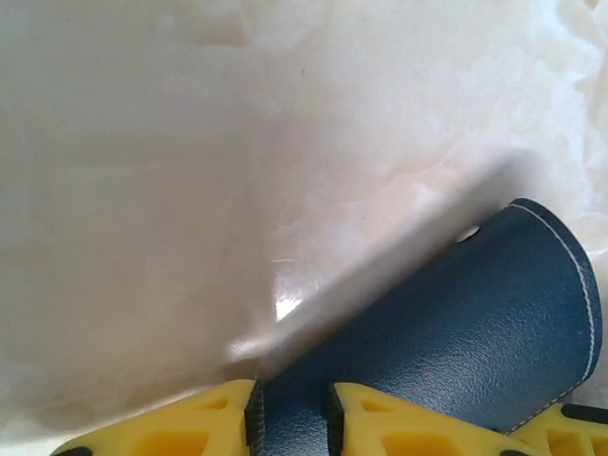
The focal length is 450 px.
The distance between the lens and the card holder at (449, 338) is 9.7 cm.
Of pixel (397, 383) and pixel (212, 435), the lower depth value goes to pixel (212, 435).
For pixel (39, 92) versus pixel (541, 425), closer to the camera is pixel (39, 92).
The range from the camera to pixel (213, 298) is 9.0 cm.
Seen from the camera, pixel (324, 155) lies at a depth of 8.9 cm.
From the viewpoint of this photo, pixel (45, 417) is 8.3 cm away.
